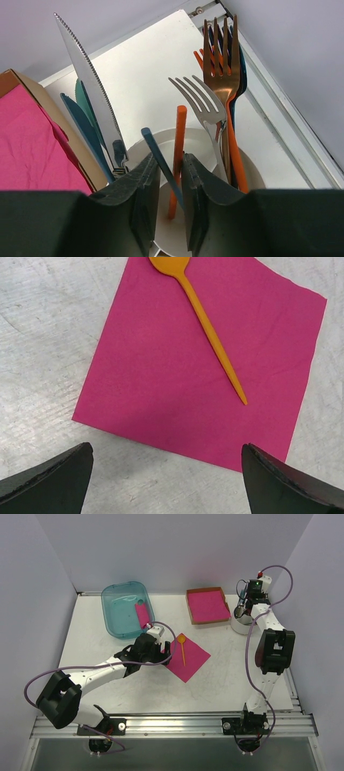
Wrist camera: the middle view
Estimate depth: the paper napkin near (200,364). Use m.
0.256 m
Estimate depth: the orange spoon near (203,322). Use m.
0.251 m
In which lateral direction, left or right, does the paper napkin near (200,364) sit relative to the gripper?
Right
